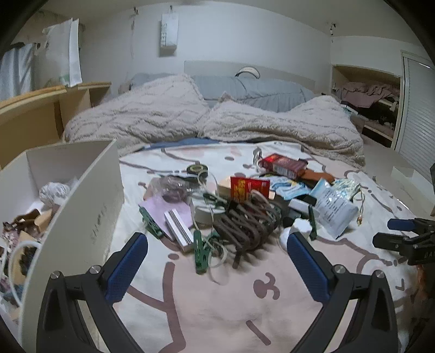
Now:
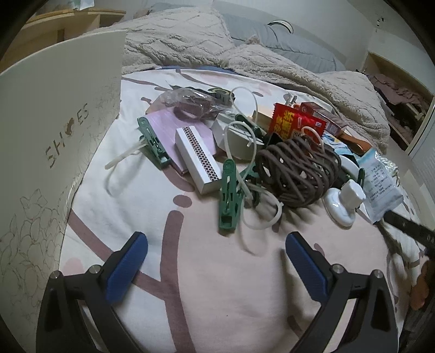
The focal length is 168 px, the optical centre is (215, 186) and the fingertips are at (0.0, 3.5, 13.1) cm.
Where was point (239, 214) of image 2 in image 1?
[208, 260]
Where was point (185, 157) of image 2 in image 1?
[172, 230]
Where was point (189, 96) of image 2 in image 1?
[168, 189]
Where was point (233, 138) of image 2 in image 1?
[200, 213]
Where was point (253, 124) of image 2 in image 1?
[216, 197]
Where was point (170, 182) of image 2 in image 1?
[165, 246]
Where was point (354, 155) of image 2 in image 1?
[308, 191]
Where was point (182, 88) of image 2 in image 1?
[164, 179]
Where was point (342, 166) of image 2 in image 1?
[292, 208]
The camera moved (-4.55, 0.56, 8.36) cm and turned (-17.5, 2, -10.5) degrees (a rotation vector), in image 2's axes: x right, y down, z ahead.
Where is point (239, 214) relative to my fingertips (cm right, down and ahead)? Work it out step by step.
In image 1: (208, 260)
Lens distortion: too large to triangulate
Estimated depth ≈ 12.5 cm
Right of the camera = (x - centre x) × depth / focal length = (239 - 215) × 12.5 / 168 = 1.8 cm
Down from the camera = (y - centre y) × depth / focal length = (214 - 186) × 12.5 / 168 = 2.1 cm
Offset = (right, down, depth) - fingertips = (1.8, 2.1, 12.5) - (0.0, 3.5, 13.1) = (1.8, -1.4, -0.6) cm
If I closed now, would that point be between the fingertips? maybe
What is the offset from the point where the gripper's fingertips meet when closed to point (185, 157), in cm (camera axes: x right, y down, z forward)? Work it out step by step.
In image 1: (172, 230)
Lens distortion: too large to triangulate
Estimated depth ≈ 13.9 cm
Right of the camera = (x - centre x) × depth / focal length = (185 - 215) × 13.9 / 168 = -2.5 cm
Down from the camera = (y - centre y) × depth / focal length = (157 - 186) × 13.9 / 168 = -2.4 cm
Offset = (right, down, depth) - fingertips = (-2.5, -2.4, 13.9) - (0.0, 3.5, 13.1) = (-2.5, -5.9, 0.8) cm
If I closed now, would that point be between the fingertips? no
